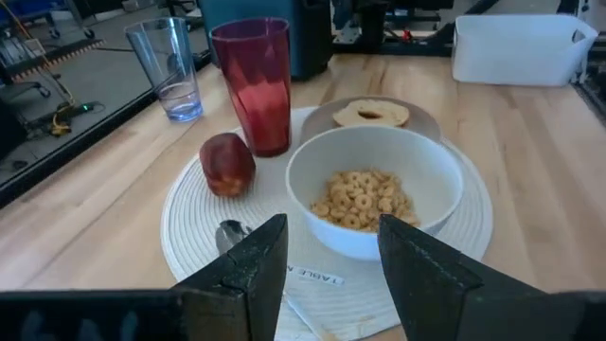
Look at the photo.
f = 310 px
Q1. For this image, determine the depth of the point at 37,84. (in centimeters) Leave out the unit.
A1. 282.7

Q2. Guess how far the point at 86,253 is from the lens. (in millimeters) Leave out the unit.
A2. 316

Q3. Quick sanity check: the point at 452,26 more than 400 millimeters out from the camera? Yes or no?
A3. Yes.

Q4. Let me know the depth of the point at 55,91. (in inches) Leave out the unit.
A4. 111.6

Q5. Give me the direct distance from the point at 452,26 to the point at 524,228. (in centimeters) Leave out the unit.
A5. 50.7

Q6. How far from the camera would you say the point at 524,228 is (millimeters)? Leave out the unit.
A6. 294

